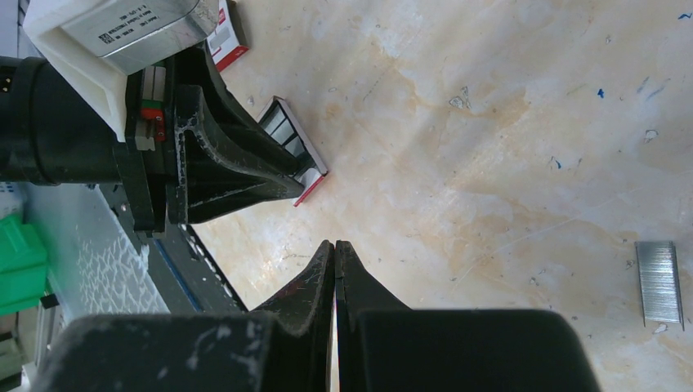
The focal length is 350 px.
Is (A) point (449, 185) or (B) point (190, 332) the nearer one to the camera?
(B) point (190, 332)

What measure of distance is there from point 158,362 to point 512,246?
0.19 metres

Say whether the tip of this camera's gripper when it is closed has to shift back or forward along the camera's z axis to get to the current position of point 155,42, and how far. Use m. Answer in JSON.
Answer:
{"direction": "back", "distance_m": 0.040}

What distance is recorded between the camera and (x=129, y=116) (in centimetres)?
13.7

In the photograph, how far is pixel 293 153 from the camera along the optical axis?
260 mm

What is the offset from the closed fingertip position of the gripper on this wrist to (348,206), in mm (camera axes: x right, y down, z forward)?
(5, -15, 97)

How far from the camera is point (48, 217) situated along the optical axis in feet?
2.20

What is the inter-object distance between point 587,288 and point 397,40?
16.4cm

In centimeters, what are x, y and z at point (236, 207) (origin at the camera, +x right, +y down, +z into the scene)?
(-7.2, 0.6, 23.0)

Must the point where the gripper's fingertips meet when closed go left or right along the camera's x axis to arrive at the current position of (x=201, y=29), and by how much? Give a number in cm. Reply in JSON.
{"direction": "left", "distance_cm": 4.1}

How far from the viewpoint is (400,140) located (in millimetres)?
214

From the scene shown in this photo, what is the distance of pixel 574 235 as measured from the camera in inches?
6.59

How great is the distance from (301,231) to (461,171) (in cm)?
13.4

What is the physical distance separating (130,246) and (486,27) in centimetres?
48.3

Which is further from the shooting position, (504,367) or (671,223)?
(671,223)

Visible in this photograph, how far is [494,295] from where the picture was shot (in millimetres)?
195

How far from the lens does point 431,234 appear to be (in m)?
0.21

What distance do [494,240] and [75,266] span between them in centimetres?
71.2

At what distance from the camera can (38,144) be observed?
148 mm

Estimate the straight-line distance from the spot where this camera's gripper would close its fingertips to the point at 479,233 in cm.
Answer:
8.9

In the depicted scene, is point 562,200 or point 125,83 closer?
point 125,83

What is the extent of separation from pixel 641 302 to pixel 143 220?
24.6 cm

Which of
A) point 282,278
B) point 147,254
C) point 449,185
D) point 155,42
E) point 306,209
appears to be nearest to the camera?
point 155,42

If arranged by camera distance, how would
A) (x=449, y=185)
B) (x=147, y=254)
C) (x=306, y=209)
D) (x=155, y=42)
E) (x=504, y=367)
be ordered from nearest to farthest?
(x=504, y=367) → (x=155, y=42) → (x=449, y=185) → (x=306, y=209) → (x=147, y=254)

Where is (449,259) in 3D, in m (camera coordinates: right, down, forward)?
(0.060, 0.036, 0.208)

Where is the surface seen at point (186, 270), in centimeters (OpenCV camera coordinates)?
(-18.0, 8.1, 39.5)

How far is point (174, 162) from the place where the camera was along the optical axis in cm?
16.3
